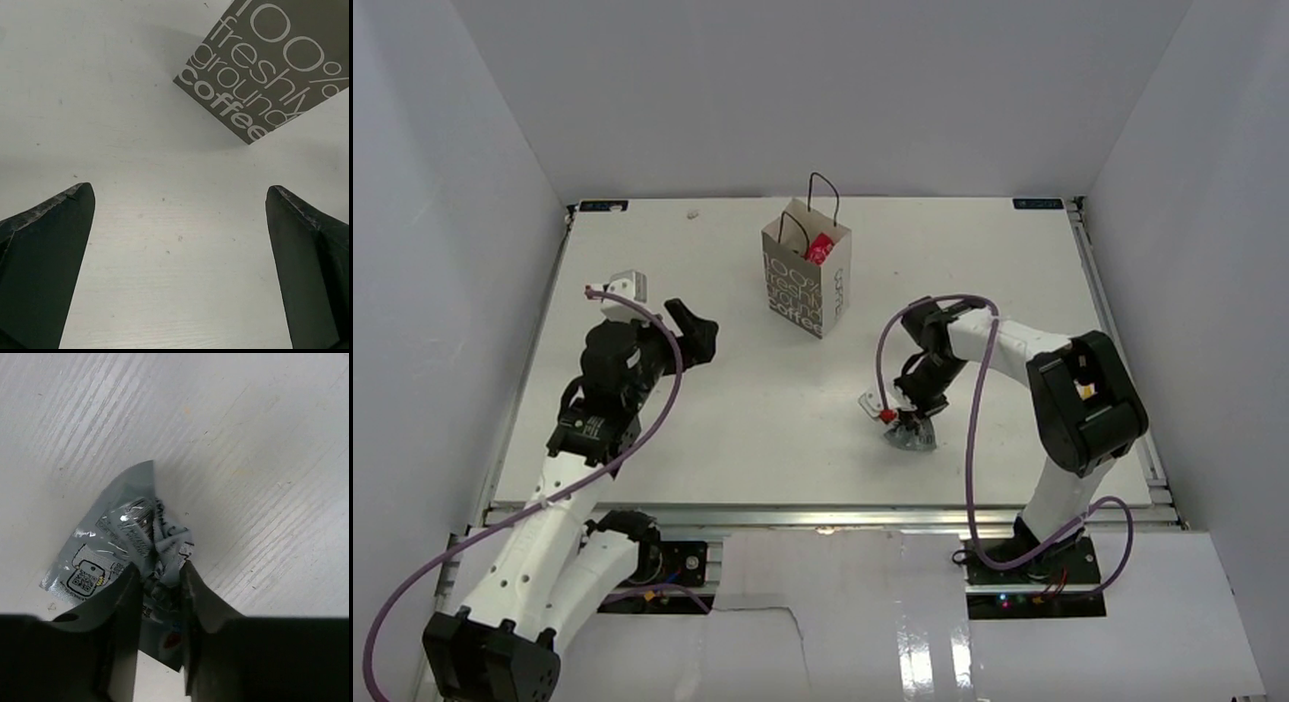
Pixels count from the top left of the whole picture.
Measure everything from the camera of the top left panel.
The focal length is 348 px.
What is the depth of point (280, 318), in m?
0.387
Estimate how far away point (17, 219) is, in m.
0.101
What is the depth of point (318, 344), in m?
0.087
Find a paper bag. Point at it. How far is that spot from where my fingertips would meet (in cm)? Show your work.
Where the fingertips would meet: pixel (178, 192), depth ≈ 14.9 cm
Paper bag: pixel (294, 53), depth ≈ 30.6 cm
Forward = object depth - fingertip depth = 30.6 - 14.9 = 15.7 cm
Right of the fingertips ≈ 9.8 cm
Down from the fingertips ≈ -10.5 cm
Total distance = sqrt(forward^2 + right^2 + down^2) = sqrt(15.7^2 + 9.8^2 + (-10.5)^2) = 21.3 cm
